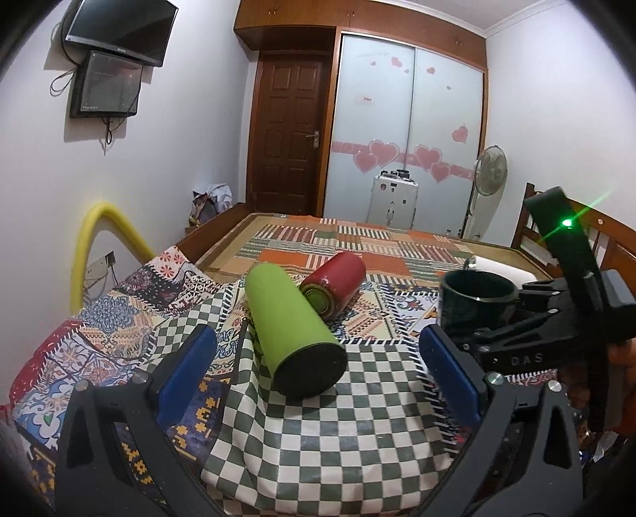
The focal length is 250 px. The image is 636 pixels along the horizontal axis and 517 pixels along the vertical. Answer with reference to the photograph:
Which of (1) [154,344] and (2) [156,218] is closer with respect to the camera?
(1) [154,344]

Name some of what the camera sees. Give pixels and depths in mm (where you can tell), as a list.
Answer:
- lime green bottle (290,324): 195 mm
- bed (358,247)

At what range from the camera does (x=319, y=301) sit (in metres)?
0.285

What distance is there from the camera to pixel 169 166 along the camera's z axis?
1.332m

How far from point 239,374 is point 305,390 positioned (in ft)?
0.190

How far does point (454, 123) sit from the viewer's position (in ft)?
5.904

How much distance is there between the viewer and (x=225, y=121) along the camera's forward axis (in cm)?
202.6

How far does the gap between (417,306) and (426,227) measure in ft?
6.933

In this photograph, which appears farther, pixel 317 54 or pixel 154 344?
pixel 317 54

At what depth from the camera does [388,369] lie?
0.227 meters

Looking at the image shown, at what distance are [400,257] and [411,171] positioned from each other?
1386 millimetres

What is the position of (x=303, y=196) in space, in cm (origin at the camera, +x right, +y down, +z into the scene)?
(-16.7, -68.6, 277.0)

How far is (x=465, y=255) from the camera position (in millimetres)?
1135

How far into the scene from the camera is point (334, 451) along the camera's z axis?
0.140 metres

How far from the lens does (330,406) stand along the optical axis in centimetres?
18.3

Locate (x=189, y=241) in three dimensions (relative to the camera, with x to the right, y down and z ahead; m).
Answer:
(-0.417, -0.047, 0.715)

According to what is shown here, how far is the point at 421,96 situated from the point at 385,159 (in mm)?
740

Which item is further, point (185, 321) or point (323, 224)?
point (323, 224)
